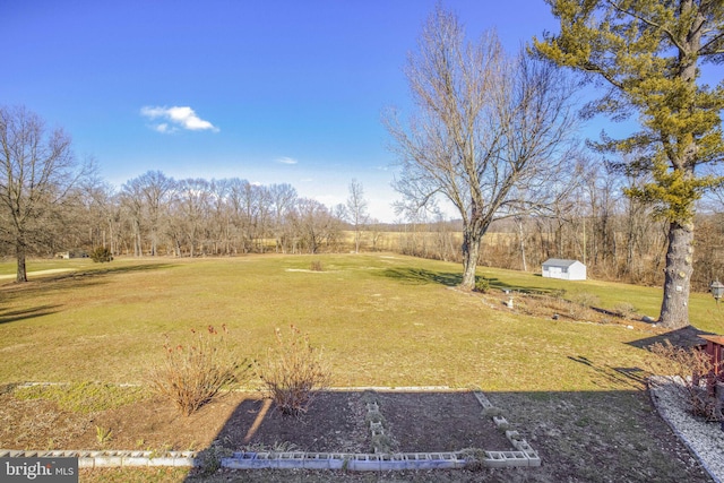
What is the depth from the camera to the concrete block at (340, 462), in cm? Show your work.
Edge pixels: (328, 461), (350, 461)
Actual size parallel to the image plane ≈ 21.6 cm
Apparent size = 350 − 328 = 22 px
Focal length ≈ 300 px
Depth = focal length × actual size ÷ apparent size = 300 × 21.6 ÷ 22 = 294.5 cm
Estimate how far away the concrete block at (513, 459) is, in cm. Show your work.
Edge pixels: (503, 459), (528, 459)
Actual size parallel to the image plane ≈ 24.8 cm
Apparent size = 528 − 503 = 25 px
Depth = focal length × actual size ÷ apparent size = 300 × 24.8 ÷ 25 = 297.6 cm
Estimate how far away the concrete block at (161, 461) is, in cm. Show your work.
Edge pixels: (150, 461), (173, 461)
Actual size parallel to the image plane ≈ 22.5 cm
Apparent size = 173 − 150 = 23 px
Depth = focal length × actual size ÷ apparent size = 300 × 22.5 ÷ 23 = 293.5 cm
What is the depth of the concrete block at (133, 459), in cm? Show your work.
Edge pixels: (122, 459), (148, 459)
Actual size parallel to the image plane ≈ 25.3 cm
Apparent size = 148 − 122 = 26 px
Depth = focal length × actual size ÷ apparent size = 300 × 25.3 ÷ 26 = 291.9 cm
